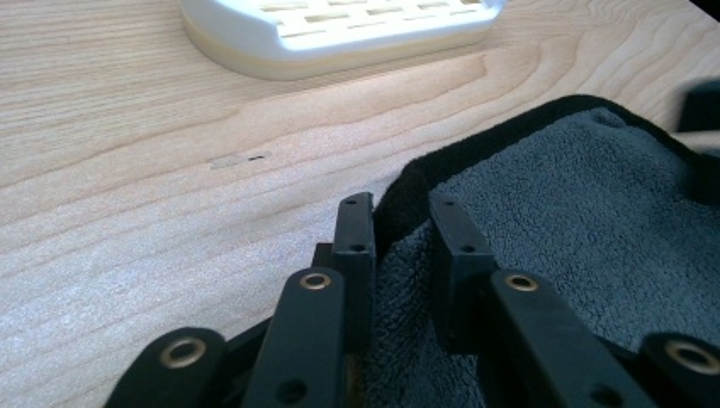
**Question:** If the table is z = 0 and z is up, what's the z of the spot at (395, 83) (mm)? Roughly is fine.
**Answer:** Approximately 0 millimeters.

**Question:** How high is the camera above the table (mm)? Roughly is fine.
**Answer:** Approximately 101 millimeters.

